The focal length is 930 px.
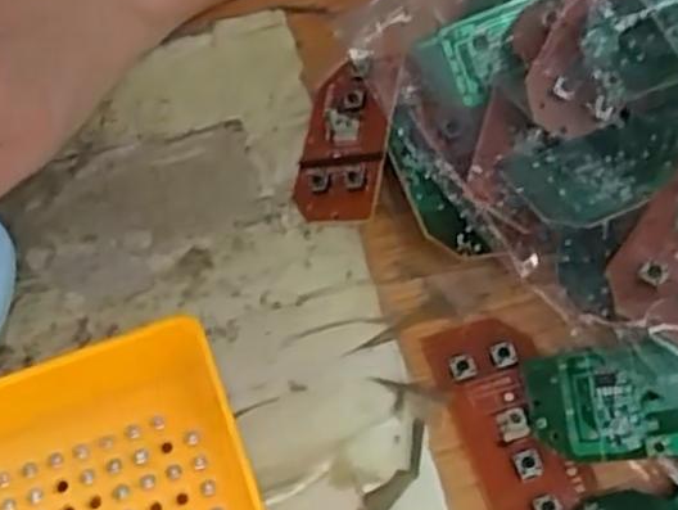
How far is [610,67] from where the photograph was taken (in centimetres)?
26.0

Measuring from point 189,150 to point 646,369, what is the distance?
153 millimetres

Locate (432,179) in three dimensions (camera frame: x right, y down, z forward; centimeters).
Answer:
(2.7, -2.2, 27.6)

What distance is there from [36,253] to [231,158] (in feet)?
0.224

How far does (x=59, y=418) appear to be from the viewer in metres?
0.241

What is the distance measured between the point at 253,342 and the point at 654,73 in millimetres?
138

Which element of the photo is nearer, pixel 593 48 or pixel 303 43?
pixel 593 48

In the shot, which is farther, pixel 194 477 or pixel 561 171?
pixel 561 171

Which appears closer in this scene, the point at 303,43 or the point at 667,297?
the point at 667,297

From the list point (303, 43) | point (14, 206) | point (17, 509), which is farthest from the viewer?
point (303, 43)

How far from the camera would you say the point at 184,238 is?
0.933 feet

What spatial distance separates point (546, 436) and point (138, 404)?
0.106 meters

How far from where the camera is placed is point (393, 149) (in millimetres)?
284

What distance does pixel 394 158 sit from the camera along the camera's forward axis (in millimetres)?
282

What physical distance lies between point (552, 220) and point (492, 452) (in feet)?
0.208

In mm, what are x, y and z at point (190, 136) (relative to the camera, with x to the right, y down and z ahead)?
(-49, -39, 303)

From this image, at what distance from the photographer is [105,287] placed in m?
0.279

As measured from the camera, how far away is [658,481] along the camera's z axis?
24.5 centimetres

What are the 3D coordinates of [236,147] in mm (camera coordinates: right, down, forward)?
(-33, -35, 301)

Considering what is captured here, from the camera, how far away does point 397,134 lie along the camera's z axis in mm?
286

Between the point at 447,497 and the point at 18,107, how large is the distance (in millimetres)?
160

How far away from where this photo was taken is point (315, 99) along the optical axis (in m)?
0.306

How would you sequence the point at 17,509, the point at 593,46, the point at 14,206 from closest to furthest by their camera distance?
1. the point at 17,509
2. the point at 593,46
3. the point at 14,206
